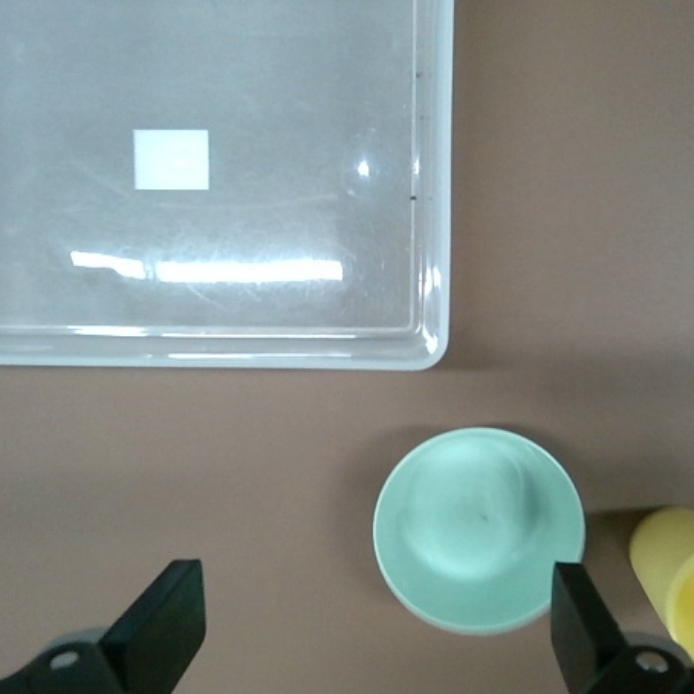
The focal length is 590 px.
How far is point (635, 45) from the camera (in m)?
0.353
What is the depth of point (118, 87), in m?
0.354
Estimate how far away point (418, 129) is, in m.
0.357
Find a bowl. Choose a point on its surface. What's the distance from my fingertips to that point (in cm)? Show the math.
Where the fingertips would meet: pixel (377, 597), depth ≈ 16.4 cm
Bowl: pixel (480, 528), depth ≈ 38.1 cm
Forward = object depth − fingertip depth = 38.1 − 16.4 = 21.7 cm
Right of the fingertips ≈ 5.3 cm
Down from the fingertips ≈ 3.7 cm
Total distance = √(forward² + right² + down²) = √(21.7² + 5.3² + 3.7²) = 22.6 cm
